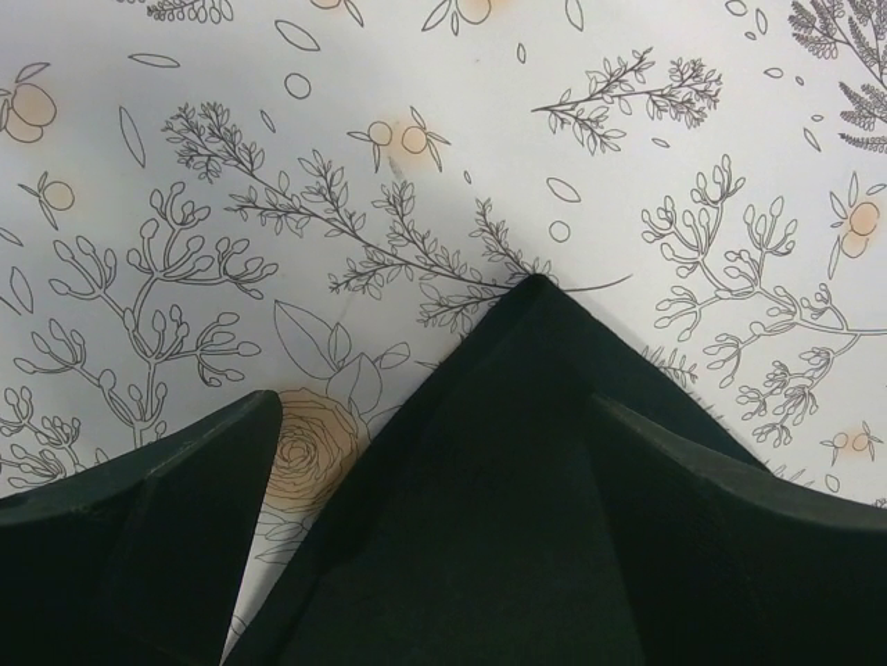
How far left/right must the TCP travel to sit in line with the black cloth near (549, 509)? 3.9 centimetres right
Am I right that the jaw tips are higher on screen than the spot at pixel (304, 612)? yes
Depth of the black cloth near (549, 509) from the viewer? about 17.3 centimetres
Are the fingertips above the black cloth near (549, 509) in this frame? yes
